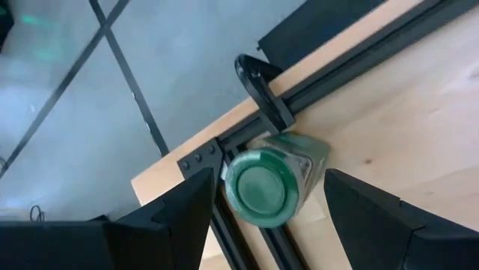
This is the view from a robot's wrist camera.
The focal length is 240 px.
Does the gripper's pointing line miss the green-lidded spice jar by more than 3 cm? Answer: no
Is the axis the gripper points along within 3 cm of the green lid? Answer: yes
